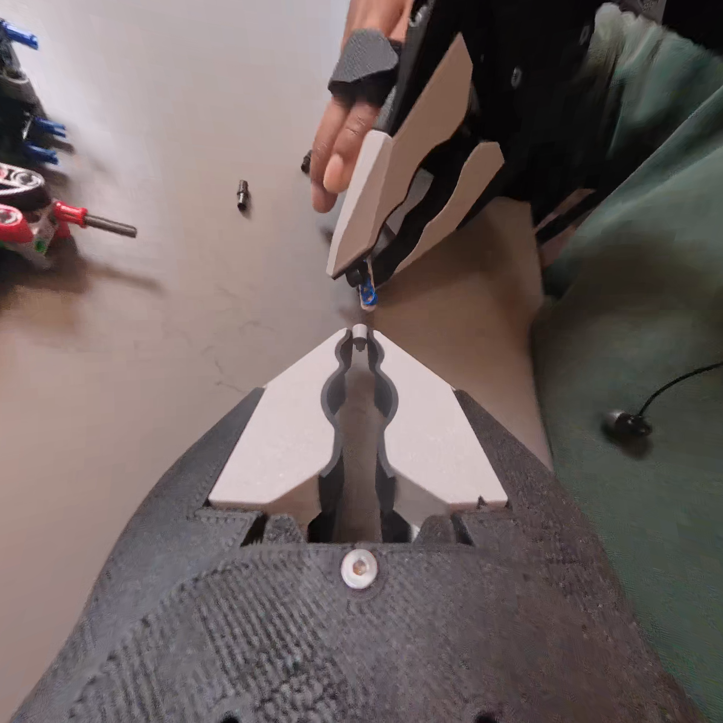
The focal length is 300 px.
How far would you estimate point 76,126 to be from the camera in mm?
137

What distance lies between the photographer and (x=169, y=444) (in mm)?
116

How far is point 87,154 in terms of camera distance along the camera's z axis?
0.445ft

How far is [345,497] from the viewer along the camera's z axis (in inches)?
5.48

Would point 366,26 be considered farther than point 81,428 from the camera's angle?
Yes

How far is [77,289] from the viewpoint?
118mm

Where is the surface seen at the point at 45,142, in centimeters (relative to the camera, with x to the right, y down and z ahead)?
(-13.5, -9.4, 13.0)

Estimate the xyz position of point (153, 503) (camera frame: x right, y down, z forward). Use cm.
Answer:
(-4.3, 3.0, 6.3)

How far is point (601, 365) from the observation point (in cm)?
19.7

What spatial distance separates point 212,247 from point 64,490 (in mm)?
113

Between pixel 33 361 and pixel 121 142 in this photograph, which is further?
pixel 121 142

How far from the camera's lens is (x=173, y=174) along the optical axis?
151 millimetres

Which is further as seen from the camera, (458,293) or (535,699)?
(458,293)

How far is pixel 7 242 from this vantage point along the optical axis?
9.8 centimetres

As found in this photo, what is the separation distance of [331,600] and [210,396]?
103mm

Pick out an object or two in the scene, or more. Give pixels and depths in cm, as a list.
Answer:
- tiny grey peg (359,335): 13.9 cm
- black pin (243,194): 16.0 cm

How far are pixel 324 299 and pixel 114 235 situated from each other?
0.314 feet

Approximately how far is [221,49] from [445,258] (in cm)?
19.6
